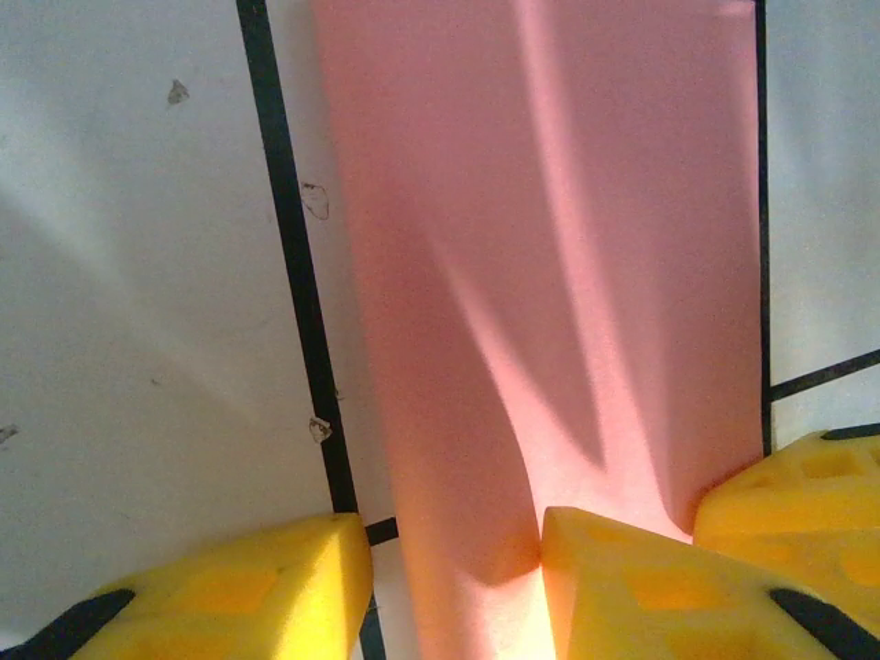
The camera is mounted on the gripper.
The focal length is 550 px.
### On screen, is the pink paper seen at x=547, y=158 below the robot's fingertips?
no

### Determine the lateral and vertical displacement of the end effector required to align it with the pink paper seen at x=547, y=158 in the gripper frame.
right by 18 millimeters, up by 58 millimeters

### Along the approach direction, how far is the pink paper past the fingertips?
roughly 29 millimeters

